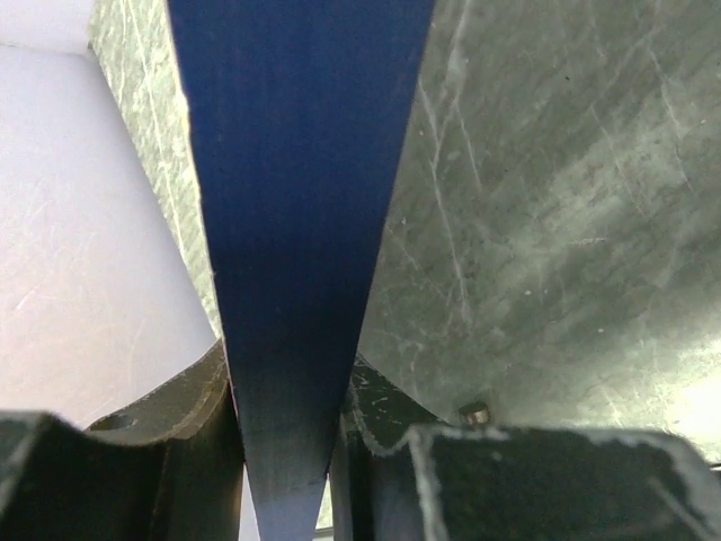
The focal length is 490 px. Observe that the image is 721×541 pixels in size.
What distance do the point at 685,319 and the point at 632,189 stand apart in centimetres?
7.0

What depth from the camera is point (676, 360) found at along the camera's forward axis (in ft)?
0.868

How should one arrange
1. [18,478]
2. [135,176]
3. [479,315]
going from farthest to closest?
[135,176] > [479,315] > [18,478]

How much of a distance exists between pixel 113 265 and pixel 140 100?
0.207 meters

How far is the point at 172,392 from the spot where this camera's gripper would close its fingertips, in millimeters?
63

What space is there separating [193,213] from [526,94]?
38.2 cm

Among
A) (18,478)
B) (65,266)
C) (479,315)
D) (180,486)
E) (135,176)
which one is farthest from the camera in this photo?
(135,176)

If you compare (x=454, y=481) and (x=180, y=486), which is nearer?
(x=454, y=481)

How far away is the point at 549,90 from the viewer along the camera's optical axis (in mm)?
280

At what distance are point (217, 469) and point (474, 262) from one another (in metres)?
0.268

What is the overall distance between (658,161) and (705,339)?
0.091 m

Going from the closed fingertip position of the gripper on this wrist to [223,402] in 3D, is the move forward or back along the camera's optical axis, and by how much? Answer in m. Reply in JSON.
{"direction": "back", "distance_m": 0.061}

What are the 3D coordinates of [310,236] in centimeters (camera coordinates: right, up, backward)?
(-0.7, 0.5, -6.7)

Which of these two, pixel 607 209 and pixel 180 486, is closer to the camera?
pixel 180 486

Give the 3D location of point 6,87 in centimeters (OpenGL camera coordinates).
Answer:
(-44.4, 23.0, -56.6)

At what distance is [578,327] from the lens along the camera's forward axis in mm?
293

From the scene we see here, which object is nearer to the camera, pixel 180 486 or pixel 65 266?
pixel 180 486

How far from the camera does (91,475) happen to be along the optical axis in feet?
0.137

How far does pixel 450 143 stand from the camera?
0.324 meters

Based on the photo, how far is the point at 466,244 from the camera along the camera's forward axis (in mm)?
329

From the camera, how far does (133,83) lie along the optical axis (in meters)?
0.581

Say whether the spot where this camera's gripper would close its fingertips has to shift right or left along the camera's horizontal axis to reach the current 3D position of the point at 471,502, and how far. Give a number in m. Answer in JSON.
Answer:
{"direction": "right", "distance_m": 0.028}

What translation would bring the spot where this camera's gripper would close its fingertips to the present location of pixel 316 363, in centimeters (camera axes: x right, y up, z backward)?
(1.2, 0.2, 6.1)

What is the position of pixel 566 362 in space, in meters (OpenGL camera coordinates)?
(0.122, -0.055, -0.301)

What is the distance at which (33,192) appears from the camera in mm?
526

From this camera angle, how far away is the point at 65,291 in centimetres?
49.7

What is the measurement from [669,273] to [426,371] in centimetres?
16.9
